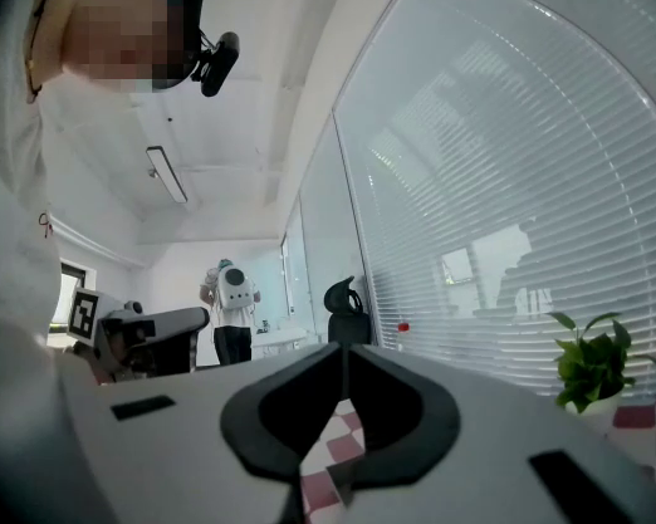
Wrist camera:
Depth of pixel (399, 293) from the viewer in inches?
Answer: 28.8 inches, roughly.
Checking: how far is pixel (342, 268) from pixel (508, 253) in inches?
Answer: Close to 36.5 inches.
Is pixel (431, 331) more in the foreground than pixel (290, 255)? Return a boolean.
Answer: True
Tell me if pixel (342, 268) is farther away than pixel (275, 160). Return a boolean.
Answer: False
Tell me the distance between the camera and pixel (508, 253). (Unit: inches)
Answer: Roughly 13.2 inches from the viewpoint.
